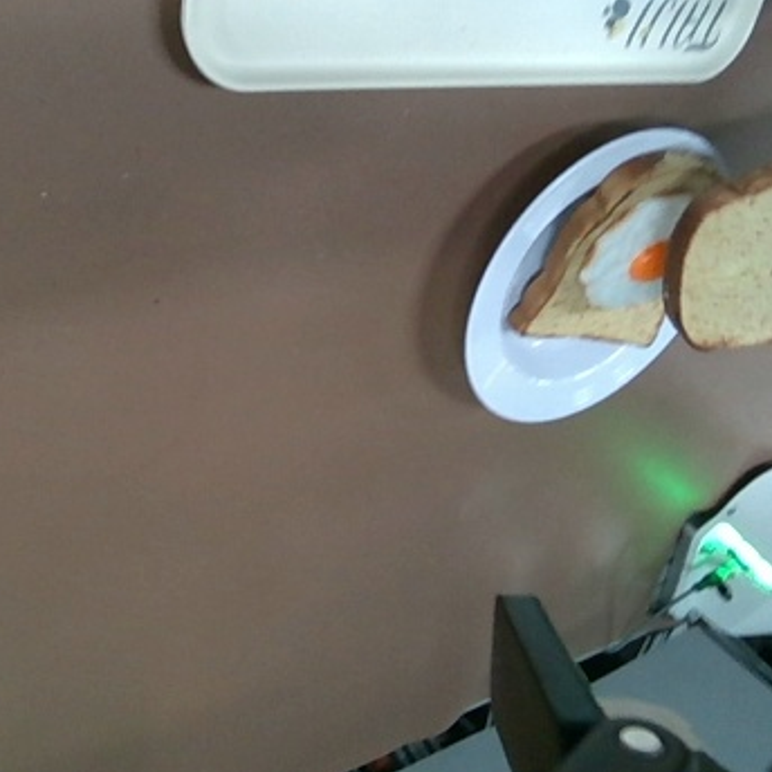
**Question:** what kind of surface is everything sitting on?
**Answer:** it's all on a plain brown tabletop.

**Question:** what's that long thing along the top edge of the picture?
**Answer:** a white tray with dark lettering

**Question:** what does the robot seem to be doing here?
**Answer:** it looks like a sandwich is being put together from bread and a fried egg.

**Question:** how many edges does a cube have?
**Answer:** 12 edges

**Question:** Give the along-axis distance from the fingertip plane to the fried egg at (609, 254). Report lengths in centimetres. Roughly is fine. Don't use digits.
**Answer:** thirty-eight centimetres

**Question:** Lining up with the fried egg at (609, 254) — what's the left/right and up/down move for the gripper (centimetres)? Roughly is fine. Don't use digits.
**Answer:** right twenty centimetres; up seven centimetres

